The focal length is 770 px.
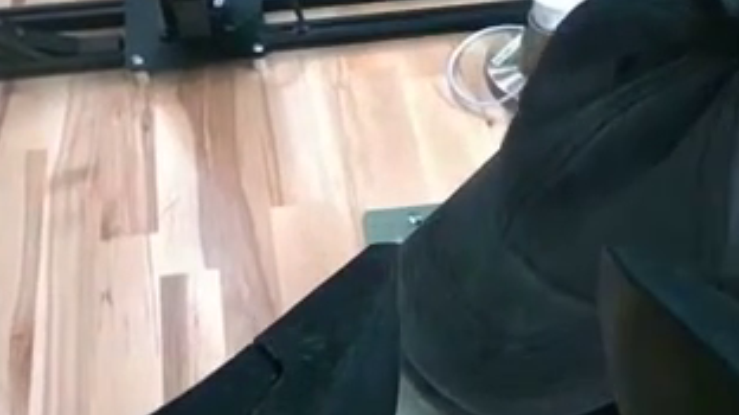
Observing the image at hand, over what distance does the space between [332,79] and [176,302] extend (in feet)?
0.832

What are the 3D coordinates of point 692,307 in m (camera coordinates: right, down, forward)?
(0.035, 0.011, 0.082)

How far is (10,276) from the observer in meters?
0.609

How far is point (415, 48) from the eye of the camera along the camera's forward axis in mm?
749

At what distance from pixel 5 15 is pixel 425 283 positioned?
548 mm

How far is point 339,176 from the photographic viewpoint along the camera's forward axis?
2.187ft

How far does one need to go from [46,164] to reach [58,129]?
38mm

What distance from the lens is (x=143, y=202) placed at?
64.7cm

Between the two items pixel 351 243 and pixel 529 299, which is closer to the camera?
pixel 529 299

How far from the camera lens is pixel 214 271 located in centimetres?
61.4

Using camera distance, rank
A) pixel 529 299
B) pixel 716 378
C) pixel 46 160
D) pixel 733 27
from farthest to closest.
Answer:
pixel 46 160 > pixel 529 299 > pixel 733 27 > pixel 716 378

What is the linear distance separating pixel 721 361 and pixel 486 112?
25.52 inches

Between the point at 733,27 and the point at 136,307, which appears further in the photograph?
the point at 136,307

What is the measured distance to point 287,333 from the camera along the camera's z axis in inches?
3.11

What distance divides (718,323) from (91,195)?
0.629 metres

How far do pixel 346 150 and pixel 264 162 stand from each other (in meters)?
0.072

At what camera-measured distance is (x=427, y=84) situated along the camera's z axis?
0.725 m

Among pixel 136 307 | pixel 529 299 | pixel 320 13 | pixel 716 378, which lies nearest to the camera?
pixel 716 378

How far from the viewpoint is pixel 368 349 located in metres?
0.080

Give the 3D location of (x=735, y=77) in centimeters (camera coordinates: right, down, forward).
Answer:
(12.7, -4.5, 25.2)

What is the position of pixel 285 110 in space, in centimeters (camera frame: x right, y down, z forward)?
(-7.5, -8.9, 70.4)

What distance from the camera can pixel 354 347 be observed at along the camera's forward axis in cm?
7.5

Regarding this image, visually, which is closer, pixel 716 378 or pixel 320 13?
pixel 716 378
